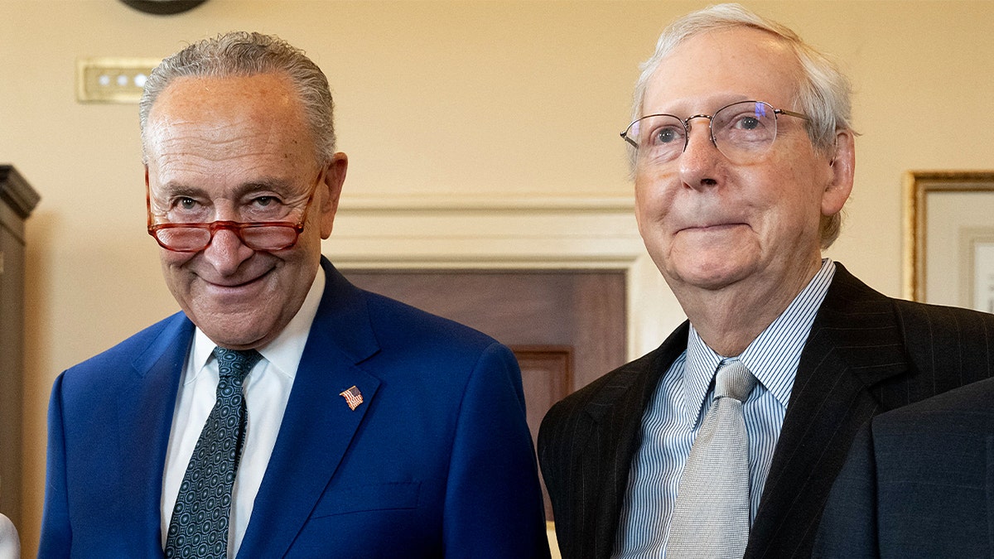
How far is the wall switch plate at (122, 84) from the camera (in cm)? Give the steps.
Opposite edges: (76, 64), (158, 63)
Physical size ≈ 24.5 cm
Size in pixels = sqrt((158 - 76)^2 + (64 - 63)^2) = 82 px
Focal length ≈ 1140 px
Distance = focal length * physical size / size in pixels = 1140 * 24.5 / 82 = 340.6 cm
